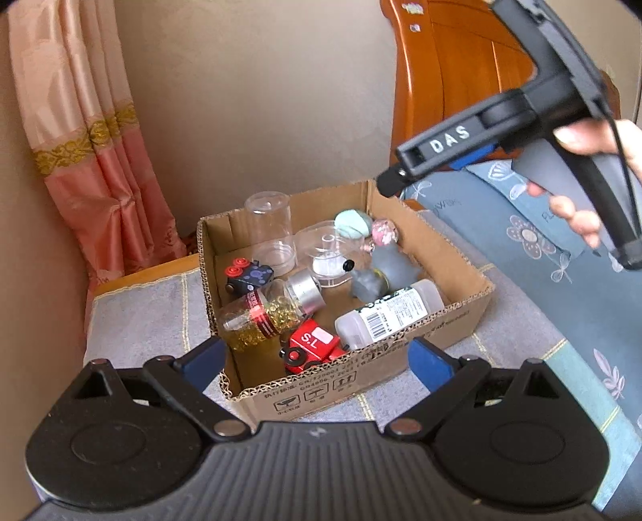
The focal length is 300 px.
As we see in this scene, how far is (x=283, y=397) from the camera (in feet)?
0.654

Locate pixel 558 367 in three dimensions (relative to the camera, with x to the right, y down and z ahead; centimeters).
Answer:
(28.2, 11.6, 25.2)

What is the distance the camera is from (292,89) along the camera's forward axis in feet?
2.452

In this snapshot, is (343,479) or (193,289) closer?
(343,479)

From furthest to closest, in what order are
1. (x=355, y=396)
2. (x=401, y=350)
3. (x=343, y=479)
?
(x=355, y=396) > (x=401, y=350) > (x=343, y=479)

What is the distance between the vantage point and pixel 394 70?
774 millimetres

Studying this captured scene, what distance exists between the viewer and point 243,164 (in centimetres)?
85.3

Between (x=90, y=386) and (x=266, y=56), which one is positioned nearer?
(x=90, y=386)

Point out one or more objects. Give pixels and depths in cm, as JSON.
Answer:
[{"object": "silver cap", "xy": [306, 292], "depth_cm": 25.7}, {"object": "central spout", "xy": [327, 256], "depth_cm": 33.0}, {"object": "barcode label", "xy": [389, 316], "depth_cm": 23.1}]

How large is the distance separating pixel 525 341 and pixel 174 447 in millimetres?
366

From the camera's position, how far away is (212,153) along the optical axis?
80.0 cm

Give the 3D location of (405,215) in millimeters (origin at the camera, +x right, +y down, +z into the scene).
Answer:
(110, -68, 363)

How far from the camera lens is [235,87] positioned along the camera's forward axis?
0.697 meters

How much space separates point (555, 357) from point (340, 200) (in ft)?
1.185

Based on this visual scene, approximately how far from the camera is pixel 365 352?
0.208 m

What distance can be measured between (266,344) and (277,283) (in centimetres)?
6.6

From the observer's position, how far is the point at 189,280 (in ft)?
1.216

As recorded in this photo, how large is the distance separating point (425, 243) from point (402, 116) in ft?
1.848
